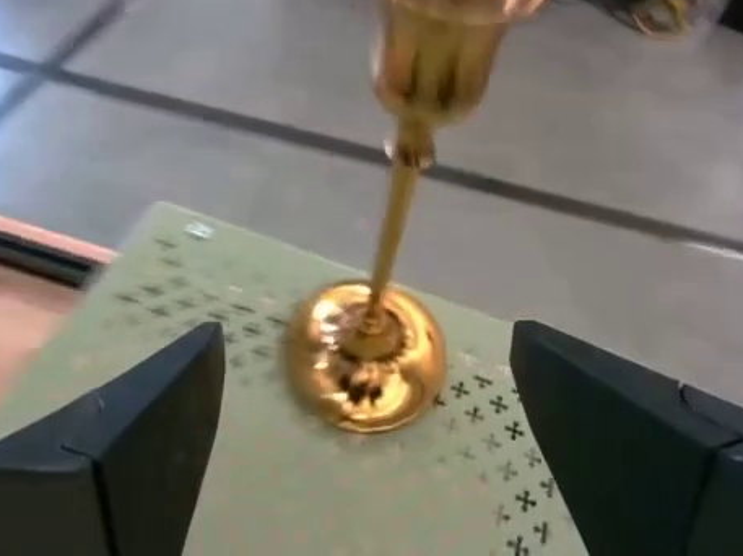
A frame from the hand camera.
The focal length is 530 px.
Does the gold holder at column 363, row 347 lie closer than 20 cm to the tips of the claw? True or false? true
